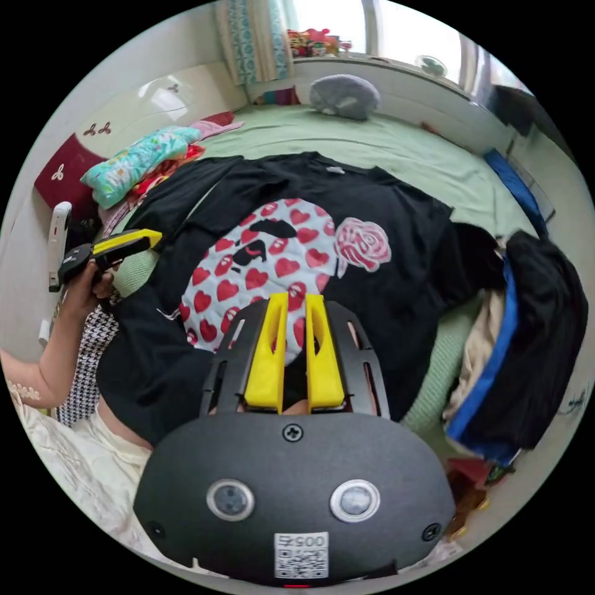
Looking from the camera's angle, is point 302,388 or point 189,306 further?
point 189,306

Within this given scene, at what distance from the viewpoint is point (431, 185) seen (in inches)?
10.85

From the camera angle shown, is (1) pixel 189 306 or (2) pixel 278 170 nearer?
(1) pixel 189 306

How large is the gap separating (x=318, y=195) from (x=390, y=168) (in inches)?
8.72

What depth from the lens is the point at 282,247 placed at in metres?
0.244

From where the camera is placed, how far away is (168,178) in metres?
0.347

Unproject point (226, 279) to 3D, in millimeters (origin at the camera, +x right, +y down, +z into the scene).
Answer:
(-103, -30, 235)

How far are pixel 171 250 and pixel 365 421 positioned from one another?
0.384m

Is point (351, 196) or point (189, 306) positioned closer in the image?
point (189, 306)

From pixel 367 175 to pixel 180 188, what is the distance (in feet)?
1.497

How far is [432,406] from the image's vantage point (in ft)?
0.477

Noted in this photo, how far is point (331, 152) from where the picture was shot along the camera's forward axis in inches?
13.66

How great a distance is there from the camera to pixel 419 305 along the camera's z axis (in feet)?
0.579

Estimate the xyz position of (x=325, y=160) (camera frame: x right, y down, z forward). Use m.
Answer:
(0.060, -0.317, 0.314)

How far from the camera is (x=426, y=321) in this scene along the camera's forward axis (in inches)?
6.55

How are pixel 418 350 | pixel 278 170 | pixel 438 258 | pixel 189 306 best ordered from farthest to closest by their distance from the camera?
pixel 278 170
pixel 189 306
pixel 438 258
pixel 418 350

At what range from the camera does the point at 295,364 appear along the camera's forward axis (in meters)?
0.184

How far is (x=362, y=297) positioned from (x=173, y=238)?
0.362 m

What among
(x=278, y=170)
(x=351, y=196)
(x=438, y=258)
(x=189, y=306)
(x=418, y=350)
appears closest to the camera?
(x=418, y=350)

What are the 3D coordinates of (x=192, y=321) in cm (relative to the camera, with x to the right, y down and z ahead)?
(-15.5, 3.1, 22.3)

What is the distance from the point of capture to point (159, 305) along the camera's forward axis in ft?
0.792

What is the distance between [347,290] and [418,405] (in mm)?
165

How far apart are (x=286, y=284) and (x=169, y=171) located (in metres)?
0.690
